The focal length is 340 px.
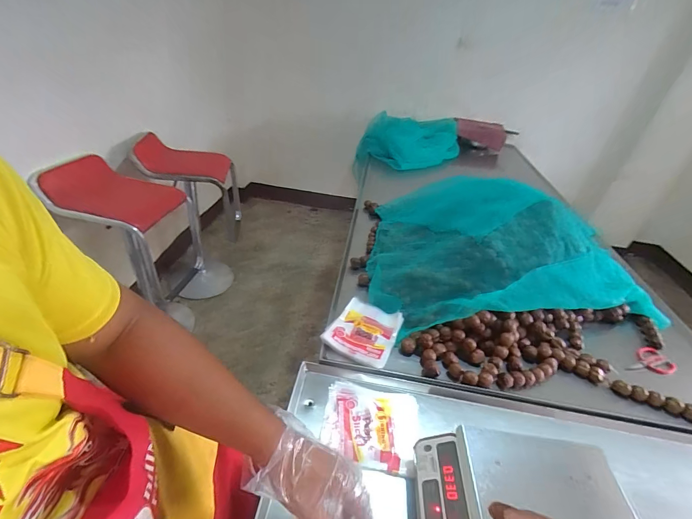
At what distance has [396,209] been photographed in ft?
4.376

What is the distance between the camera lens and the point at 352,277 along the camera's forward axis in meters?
1.075

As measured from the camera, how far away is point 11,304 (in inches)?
8.72

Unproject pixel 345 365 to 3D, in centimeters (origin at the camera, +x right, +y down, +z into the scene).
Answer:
(-0.2, 24.5, 78.1)

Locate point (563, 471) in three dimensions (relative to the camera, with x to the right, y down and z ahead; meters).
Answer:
(0.351, 0.343, 0.545)

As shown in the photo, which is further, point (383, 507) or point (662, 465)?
point (662, 465)

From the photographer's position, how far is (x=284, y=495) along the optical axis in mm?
394

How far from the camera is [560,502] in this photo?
1.665ft

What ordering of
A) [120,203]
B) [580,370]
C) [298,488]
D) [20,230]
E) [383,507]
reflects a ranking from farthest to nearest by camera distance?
[120,203], [580,370], [383,507], [298,488], [20,230]

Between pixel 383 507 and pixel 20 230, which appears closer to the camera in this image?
pixel 20 230

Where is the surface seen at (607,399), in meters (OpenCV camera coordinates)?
(0.630, 0.339, 0.815)

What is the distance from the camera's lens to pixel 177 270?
2.114 meters

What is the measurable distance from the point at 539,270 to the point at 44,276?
98.1cm

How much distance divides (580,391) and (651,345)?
1.074 ft

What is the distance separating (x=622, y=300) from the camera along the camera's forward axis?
3.309 feet

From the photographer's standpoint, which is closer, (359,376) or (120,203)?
(359,376)

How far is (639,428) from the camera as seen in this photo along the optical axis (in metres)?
0.740

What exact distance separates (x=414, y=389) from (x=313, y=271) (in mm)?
1514

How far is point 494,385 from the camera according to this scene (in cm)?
78.8

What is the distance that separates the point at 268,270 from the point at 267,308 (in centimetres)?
30.2

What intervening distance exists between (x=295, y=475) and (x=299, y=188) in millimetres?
2525

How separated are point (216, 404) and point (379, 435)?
15.02 inches

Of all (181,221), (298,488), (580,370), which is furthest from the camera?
(181,221)
